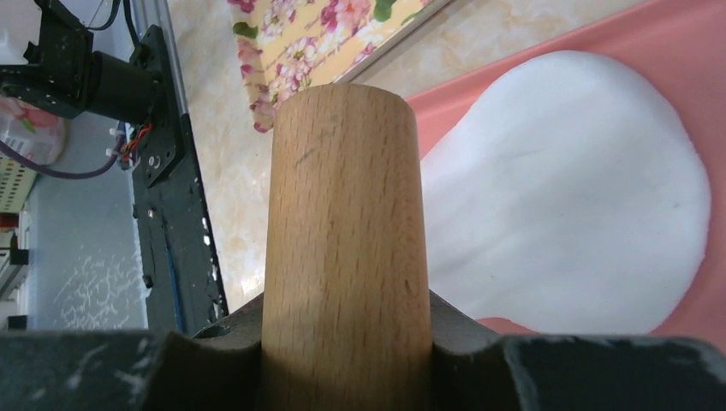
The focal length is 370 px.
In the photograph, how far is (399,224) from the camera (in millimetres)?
74

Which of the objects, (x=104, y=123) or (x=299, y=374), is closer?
(x=299, y=374)

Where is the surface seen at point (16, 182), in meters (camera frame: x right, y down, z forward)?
(-0.615, -0.045, 0.649)

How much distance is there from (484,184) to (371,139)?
0.403 ft

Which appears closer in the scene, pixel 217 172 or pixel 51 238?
pixel 217 172

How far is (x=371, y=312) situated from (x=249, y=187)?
0.256 meters

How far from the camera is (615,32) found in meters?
0.156

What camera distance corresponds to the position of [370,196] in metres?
0.072

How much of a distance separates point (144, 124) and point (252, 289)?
24.8cm

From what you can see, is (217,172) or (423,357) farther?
(217,172)

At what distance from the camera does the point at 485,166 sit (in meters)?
0.183

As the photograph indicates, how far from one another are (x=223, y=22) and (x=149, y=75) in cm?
10.7

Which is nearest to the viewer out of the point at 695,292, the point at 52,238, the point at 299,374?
the point at 299,374

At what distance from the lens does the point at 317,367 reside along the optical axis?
0.064m

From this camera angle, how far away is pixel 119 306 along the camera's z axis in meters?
0.408

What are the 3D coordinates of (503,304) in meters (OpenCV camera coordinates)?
(0.065, 0.045, 0.170)

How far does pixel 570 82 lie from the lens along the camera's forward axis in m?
0.155

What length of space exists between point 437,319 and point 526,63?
0.447 feet

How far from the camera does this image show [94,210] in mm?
495

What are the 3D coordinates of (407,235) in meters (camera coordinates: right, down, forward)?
(0.009, 0.006, 0.075)

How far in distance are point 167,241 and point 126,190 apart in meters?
0.128

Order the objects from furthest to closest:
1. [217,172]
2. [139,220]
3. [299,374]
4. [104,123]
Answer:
1. [104,123]
2. [139,220]
3. [217,172]
4. [299,374]

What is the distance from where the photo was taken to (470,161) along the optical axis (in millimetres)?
188
